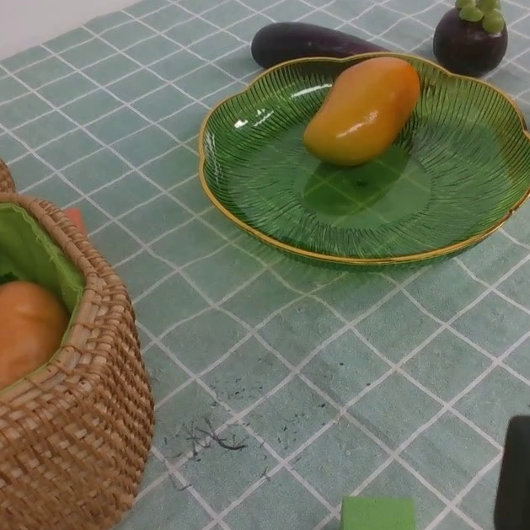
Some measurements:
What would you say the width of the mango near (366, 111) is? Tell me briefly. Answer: For the mango near (366, 111), the width is 0.058 m.
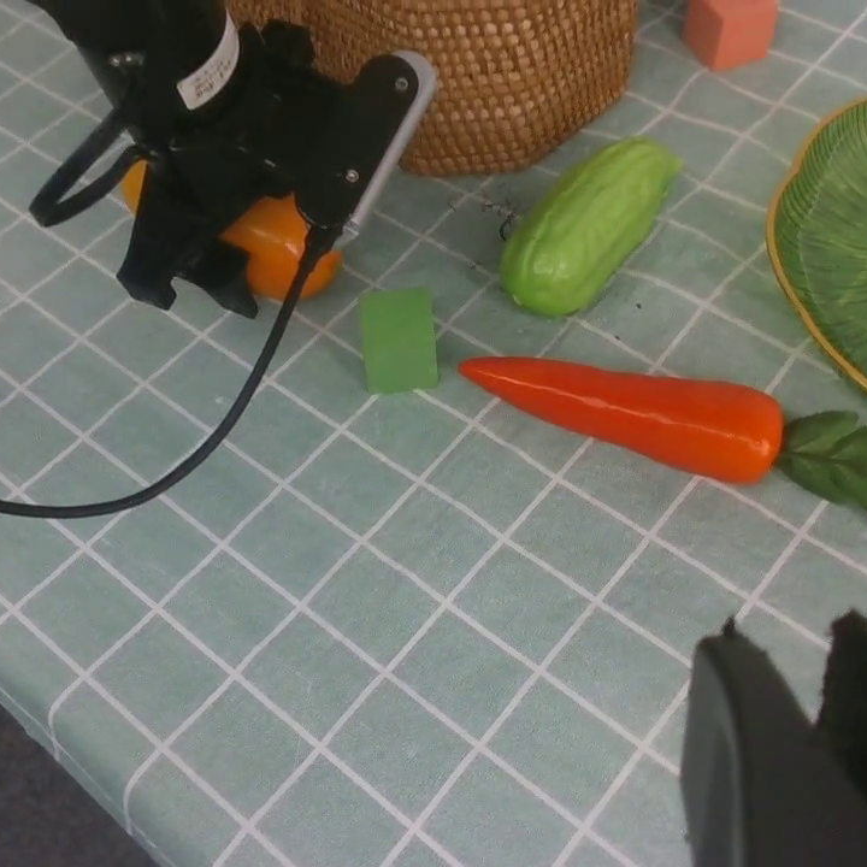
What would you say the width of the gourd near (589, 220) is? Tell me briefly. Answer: For the gourd near (589, 220), the width is 0.051 m.
